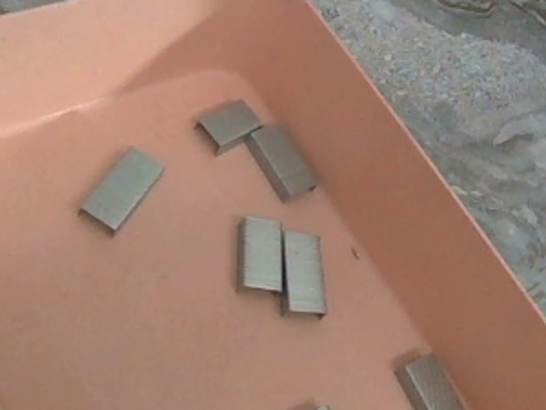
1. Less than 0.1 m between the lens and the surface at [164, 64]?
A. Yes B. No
B.
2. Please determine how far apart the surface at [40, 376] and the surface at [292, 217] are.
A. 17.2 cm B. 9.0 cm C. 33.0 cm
B.
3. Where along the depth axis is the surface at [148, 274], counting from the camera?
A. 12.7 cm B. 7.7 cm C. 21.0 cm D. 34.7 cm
C.
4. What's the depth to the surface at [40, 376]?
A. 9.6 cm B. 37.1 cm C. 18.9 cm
C.
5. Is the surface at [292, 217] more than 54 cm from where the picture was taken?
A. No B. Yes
A.
